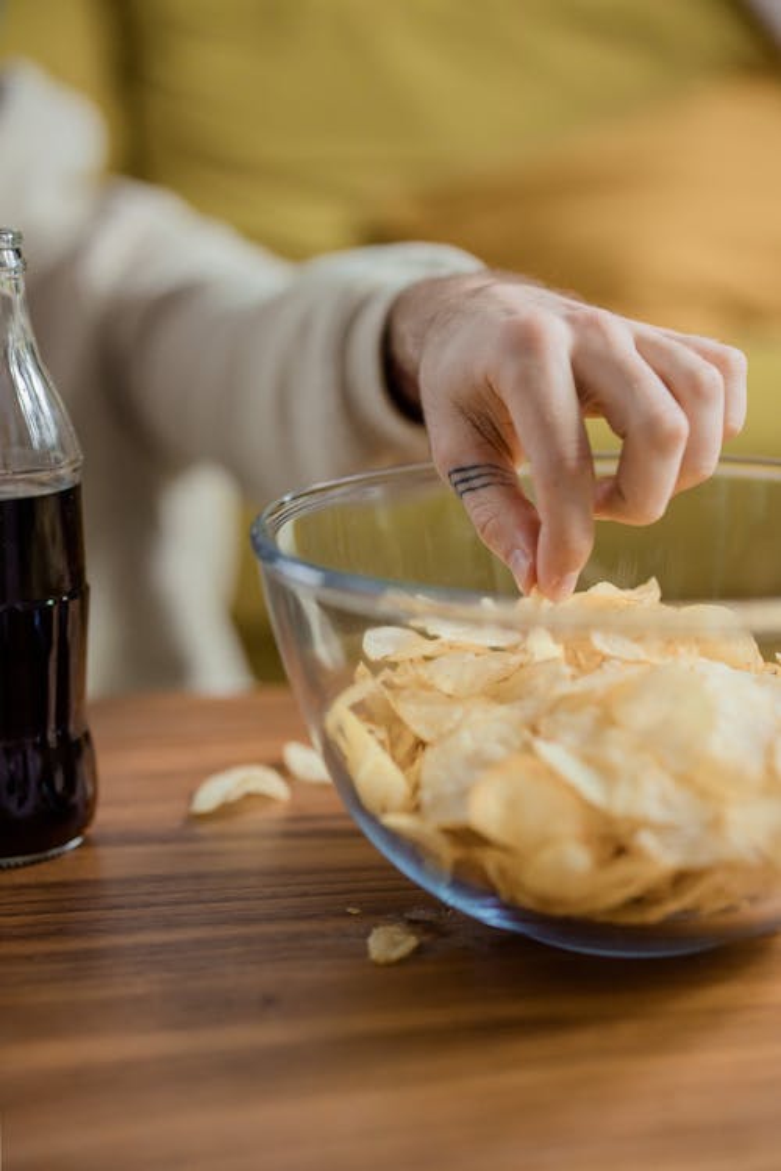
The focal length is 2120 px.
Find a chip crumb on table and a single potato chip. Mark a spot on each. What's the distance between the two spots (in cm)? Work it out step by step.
Chip crumb on table: pixel (238, 787), depth ≈ 77.5 cm
Single potato chip: pixel (367, 764), depth ≈ 63.9 cm
Offset across the image ≈ 5.3 cm
Depth offset = 77.5 - 63.9 = 13.6 cm
Straight-line distance = sqrt(offset across the image^2 + depth offset^2) = sqrt(5.3^2 + 13.6^2) = 14.6 cm
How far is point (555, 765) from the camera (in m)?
0.60
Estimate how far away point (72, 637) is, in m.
0.74
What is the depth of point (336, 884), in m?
0.70
